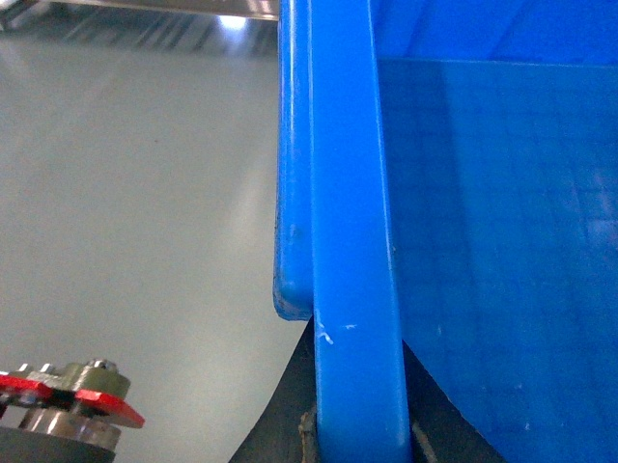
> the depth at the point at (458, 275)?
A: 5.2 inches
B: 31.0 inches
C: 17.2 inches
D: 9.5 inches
D
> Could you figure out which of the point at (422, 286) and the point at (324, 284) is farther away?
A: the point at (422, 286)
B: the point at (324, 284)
A
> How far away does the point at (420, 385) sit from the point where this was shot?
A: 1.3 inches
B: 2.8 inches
B
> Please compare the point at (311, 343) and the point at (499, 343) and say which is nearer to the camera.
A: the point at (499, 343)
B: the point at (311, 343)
B
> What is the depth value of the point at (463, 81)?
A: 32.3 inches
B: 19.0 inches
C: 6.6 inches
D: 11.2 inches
D
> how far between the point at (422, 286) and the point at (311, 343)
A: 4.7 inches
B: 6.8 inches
B
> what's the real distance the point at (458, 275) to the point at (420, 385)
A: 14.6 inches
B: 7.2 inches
B
